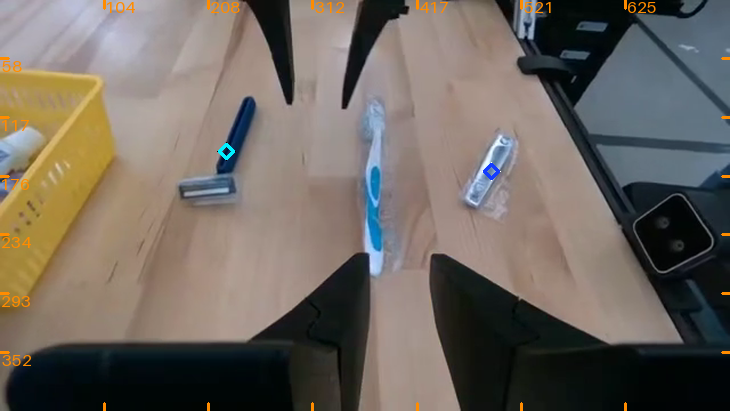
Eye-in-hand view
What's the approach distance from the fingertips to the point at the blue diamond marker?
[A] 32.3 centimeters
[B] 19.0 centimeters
[B] 19.0 centimeters
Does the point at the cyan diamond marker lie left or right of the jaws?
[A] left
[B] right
[A] left
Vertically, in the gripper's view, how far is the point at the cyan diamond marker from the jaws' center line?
up by 0.1 centimeters
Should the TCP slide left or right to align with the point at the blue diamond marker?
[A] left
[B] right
[B] right
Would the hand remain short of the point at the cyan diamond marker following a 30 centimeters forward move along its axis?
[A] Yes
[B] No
[B] No
